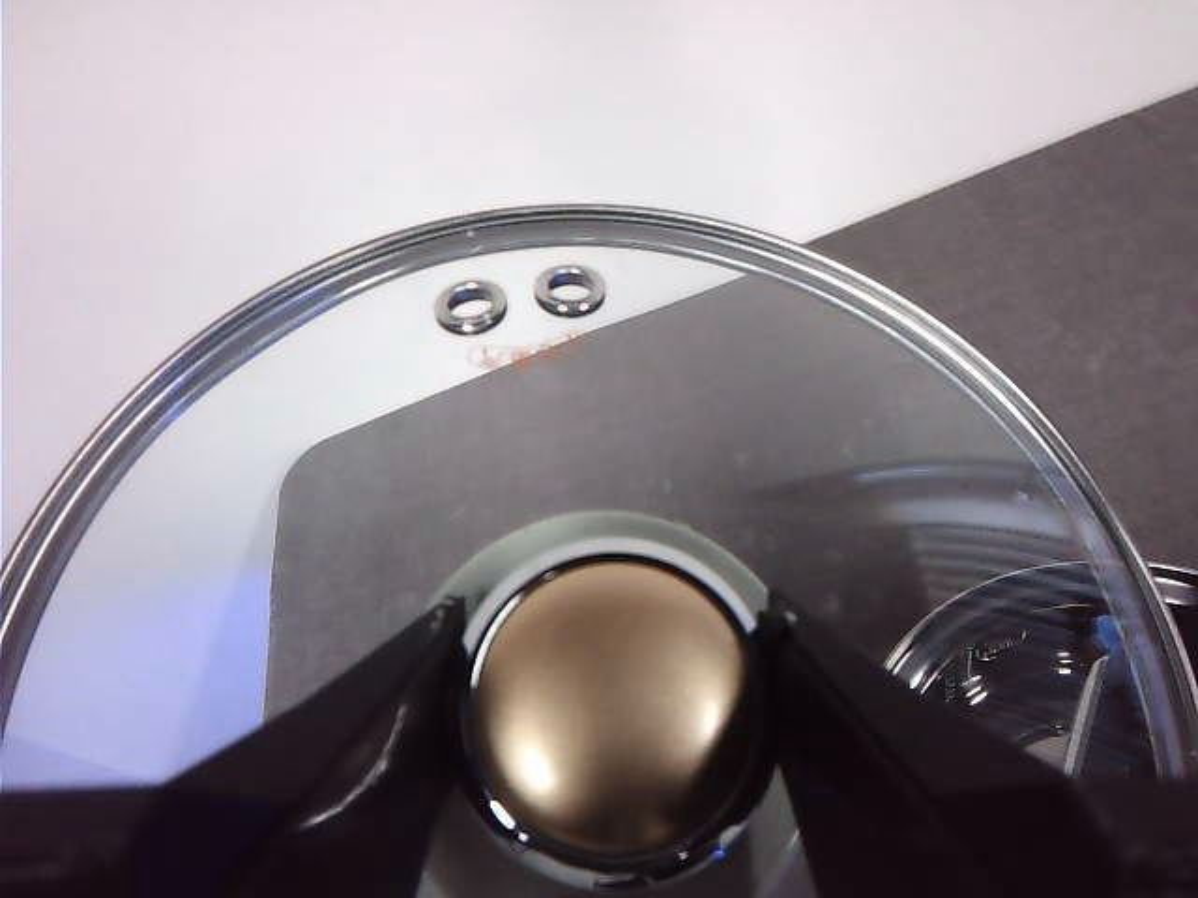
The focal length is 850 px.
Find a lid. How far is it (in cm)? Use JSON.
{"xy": [858, 481], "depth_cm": 20.0}
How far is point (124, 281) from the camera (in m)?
0.68
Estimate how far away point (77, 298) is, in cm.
67.3
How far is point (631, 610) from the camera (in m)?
0.11
